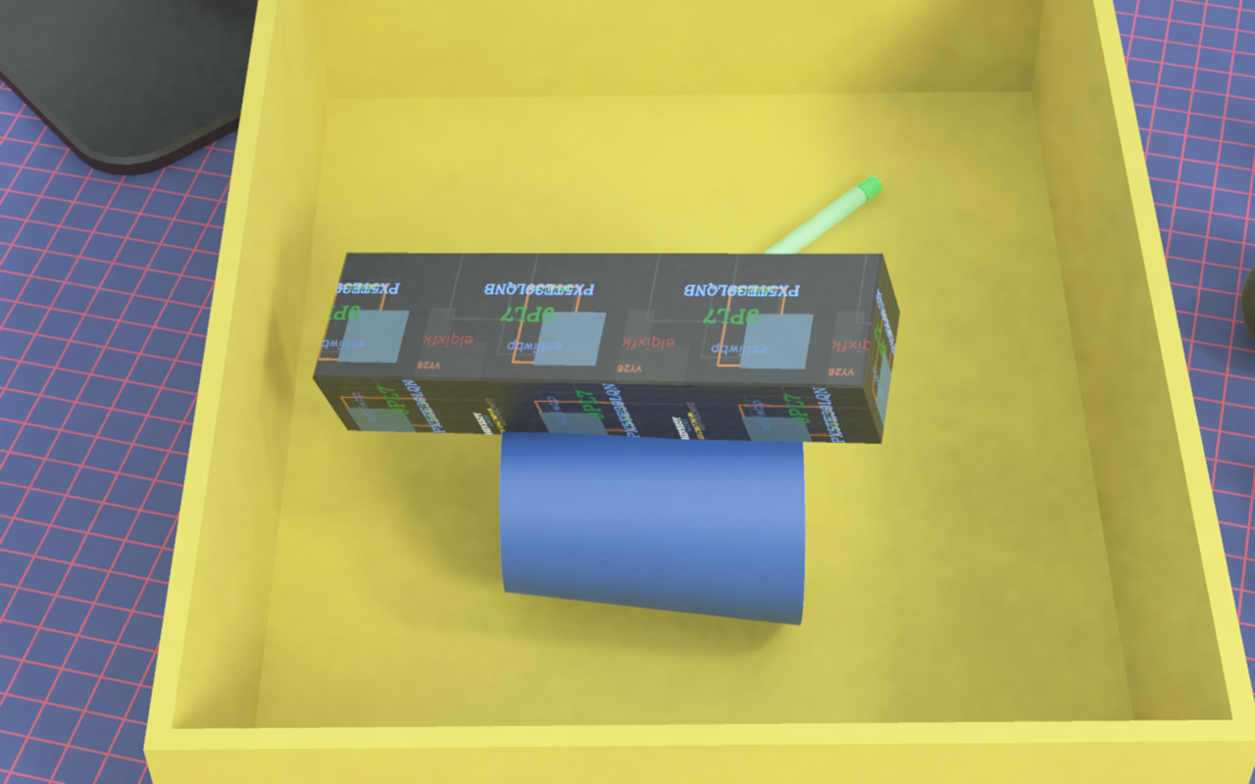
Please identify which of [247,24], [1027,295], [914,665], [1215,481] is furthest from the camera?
[247,24]

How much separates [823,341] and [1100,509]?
160mm

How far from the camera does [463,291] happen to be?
0.805 m

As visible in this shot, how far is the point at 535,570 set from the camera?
800mm

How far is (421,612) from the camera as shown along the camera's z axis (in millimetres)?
843

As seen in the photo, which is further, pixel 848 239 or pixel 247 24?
pixel 247 24

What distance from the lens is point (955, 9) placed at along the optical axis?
98.2cm

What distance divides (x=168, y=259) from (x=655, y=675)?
0.274 m

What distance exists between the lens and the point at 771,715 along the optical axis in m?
0.813

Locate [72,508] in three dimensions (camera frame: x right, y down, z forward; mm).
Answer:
(-197, 41, 879)

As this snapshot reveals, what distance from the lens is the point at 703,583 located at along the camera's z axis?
0.795 meters

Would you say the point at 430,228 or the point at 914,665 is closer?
the point at 914,665

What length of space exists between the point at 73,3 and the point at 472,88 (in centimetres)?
17.9

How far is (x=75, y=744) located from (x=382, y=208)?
26.1 centimetres

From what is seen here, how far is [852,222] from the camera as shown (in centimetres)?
96.5

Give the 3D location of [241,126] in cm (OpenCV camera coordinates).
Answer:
(-12.9, -8.9, 83.3)

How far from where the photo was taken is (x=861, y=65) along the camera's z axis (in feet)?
3.293
